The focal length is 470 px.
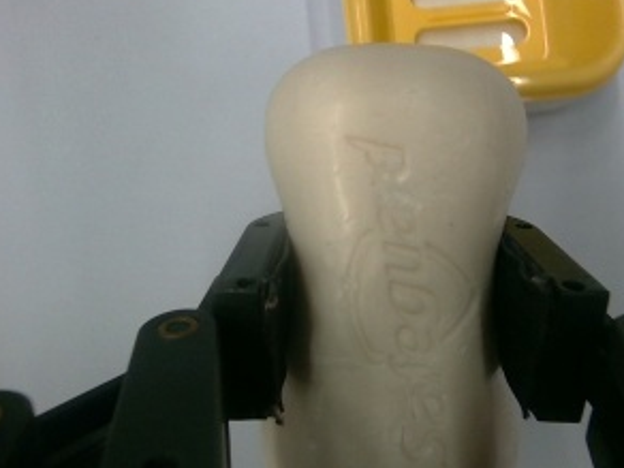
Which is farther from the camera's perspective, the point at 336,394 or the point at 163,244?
the point at 163,244

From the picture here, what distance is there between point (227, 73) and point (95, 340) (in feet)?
0.40

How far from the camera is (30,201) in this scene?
0.20 meters

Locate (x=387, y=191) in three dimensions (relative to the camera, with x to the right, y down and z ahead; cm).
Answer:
(1.1, -0.6, 6.8)

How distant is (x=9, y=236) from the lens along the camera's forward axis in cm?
19.6

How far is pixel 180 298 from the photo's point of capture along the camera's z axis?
19.2 cm

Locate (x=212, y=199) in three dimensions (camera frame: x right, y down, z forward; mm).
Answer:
(-40, -14, 191)

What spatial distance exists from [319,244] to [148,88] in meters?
0.15

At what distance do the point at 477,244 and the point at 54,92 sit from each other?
0.19 m

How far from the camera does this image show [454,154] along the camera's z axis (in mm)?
67

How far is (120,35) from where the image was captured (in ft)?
0.63

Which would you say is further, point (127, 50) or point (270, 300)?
point (127, 50)

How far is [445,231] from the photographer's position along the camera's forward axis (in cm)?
6.8

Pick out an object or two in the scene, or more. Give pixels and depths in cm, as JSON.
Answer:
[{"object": "soap", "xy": [398, 270], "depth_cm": 6.8}, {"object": "dish", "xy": [488, 22], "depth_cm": 17.1}]

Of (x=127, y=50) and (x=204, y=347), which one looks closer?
(x=204, y=347)

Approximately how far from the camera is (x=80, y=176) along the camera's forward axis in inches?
7.64

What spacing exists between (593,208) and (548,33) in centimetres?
7.1

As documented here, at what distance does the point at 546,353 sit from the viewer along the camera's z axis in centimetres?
6.6
